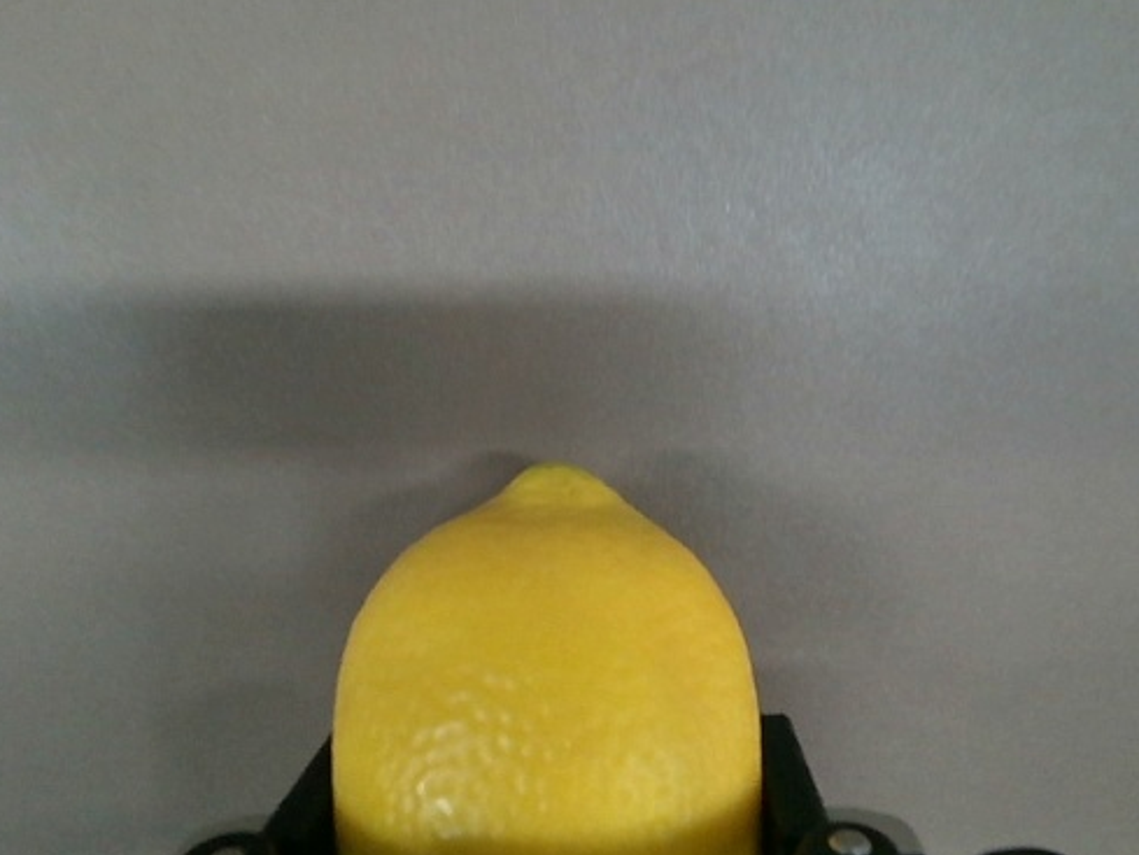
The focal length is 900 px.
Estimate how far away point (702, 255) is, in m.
0.16
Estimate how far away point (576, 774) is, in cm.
10.9
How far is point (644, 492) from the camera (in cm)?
16.4
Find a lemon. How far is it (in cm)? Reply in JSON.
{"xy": [548, 765], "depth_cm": 10.9}
